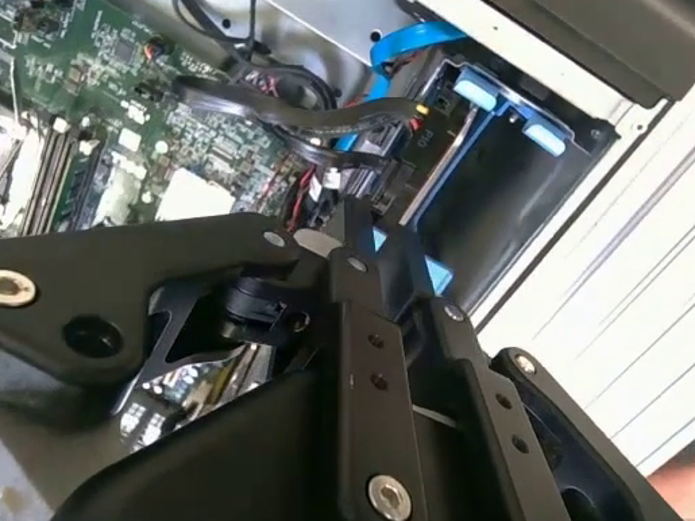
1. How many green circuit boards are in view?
Just one
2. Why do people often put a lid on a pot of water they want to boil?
A lid keeps the heat in, so the water boils sooner.
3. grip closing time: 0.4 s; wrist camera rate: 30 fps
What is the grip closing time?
0.4 s
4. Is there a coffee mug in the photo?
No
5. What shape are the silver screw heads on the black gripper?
Round
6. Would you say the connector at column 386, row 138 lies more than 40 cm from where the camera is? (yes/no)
no
